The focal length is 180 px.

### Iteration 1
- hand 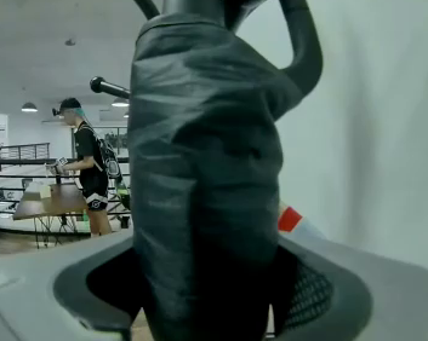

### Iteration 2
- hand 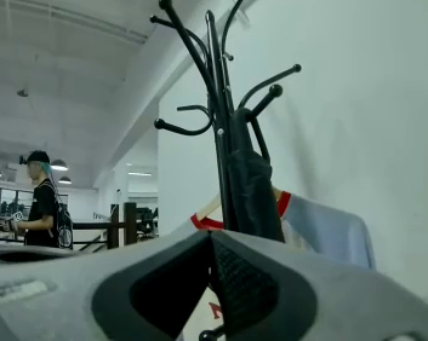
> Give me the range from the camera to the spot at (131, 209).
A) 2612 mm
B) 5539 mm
A)
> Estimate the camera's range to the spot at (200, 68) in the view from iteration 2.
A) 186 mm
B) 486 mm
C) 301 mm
C)
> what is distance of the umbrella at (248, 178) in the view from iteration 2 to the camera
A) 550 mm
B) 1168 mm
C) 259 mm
C)
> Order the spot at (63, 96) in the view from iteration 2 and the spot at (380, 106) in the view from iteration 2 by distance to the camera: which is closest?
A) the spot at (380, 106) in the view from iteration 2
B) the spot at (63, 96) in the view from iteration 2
A)
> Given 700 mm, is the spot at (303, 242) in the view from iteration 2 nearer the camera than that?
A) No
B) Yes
B)
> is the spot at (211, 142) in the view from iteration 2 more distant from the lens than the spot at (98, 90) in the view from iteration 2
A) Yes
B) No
B)
